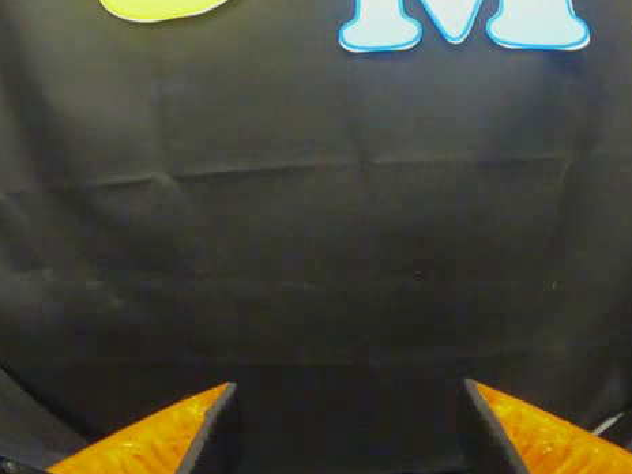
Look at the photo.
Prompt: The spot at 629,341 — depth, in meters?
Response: I'd estimate 0.699 m.

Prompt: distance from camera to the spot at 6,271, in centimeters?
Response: 71.5 cm or so.

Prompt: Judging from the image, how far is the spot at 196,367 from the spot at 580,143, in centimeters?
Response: The distance is about 80.8 cm.

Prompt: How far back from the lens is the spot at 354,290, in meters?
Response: Depth: 0.719 m.

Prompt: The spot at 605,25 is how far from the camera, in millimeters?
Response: It's roughly 481 mm from the lens.

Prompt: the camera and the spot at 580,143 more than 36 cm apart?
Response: Yep.

